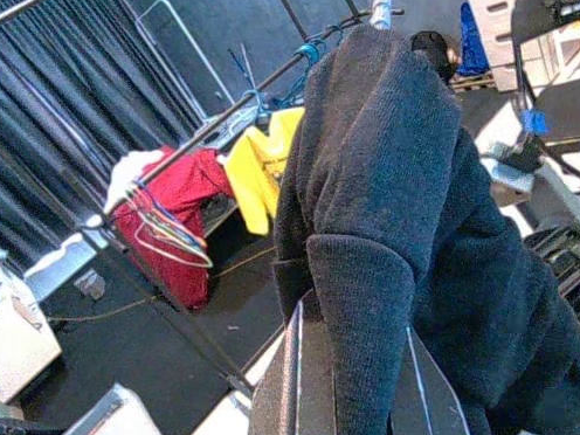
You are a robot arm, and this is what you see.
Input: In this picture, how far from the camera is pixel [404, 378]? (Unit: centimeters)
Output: 7 cm or so.
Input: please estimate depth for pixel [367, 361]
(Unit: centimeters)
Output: It's 7 cm away.
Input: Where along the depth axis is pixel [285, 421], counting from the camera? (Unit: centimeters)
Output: That's 7 cm.
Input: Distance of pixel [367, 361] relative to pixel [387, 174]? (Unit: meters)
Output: I'd say 0.04 m.
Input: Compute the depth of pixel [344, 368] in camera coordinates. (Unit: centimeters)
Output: It's 7 cm away.
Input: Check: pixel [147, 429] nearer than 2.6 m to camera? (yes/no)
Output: Yes.
